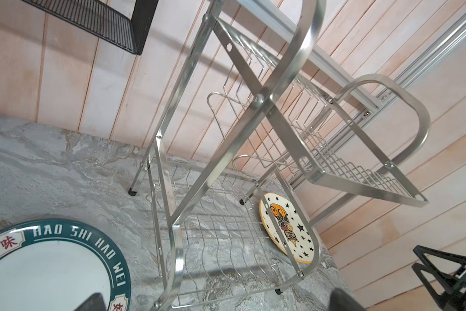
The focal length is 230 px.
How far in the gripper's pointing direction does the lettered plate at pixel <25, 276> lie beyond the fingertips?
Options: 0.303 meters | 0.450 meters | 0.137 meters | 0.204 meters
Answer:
0.137 meters
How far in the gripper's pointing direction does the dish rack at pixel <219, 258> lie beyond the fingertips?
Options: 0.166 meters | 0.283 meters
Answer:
0.283 meters
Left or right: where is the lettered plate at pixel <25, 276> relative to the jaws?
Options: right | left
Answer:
left
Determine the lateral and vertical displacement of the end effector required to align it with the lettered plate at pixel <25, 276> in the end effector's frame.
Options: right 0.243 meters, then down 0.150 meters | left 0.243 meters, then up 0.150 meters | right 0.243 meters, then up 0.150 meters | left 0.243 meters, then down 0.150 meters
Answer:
left 0.243 meters, then down 0.150 meters
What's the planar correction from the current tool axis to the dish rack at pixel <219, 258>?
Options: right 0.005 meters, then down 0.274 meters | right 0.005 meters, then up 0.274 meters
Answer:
right 0.005 meters, then down 0.274 meters
